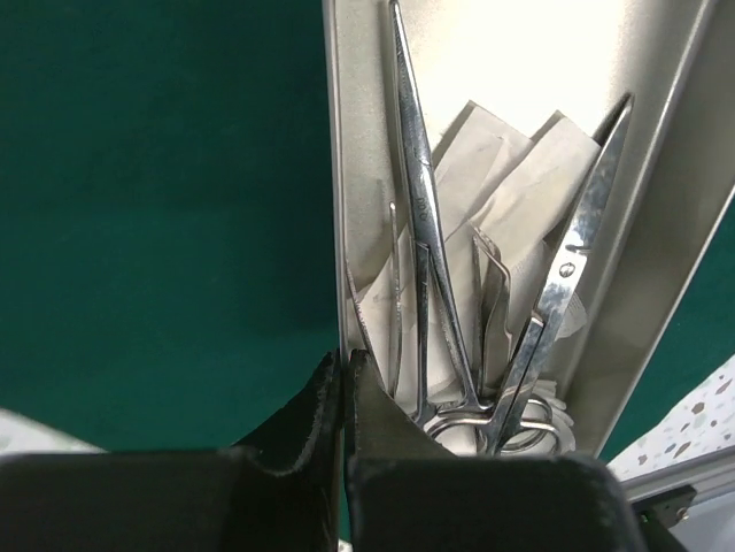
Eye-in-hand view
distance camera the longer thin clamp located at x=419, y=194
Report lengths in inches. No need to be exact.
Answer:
5 in.
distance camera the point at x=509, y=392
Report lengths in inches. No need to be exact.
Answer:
7 in.
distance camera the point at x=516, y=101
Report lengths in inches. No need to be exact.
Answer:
5 in.
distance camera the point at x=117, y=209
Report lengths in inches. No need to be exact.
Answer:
7 in.
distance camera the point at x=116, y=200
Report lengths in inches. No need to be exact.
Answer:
7 in.
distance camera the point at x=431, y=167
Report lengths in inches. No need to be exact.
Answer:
5 in.
